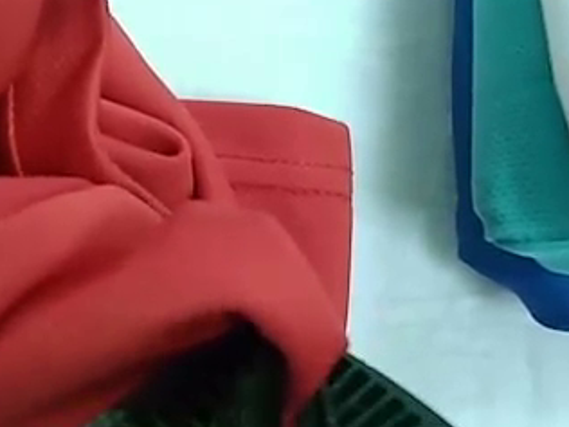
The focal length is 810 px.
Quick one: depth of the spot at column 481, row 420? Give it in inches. 6.6
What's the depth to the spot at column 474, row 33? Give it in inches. 6.3
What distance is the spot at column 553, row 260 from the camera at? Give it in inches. 5.4
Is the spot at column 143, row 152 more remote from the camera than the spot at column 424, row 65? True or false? false
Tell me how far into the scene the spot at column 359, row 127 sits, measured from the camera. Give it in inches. 7.1
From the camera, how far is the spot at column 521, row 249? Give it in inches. 5.4
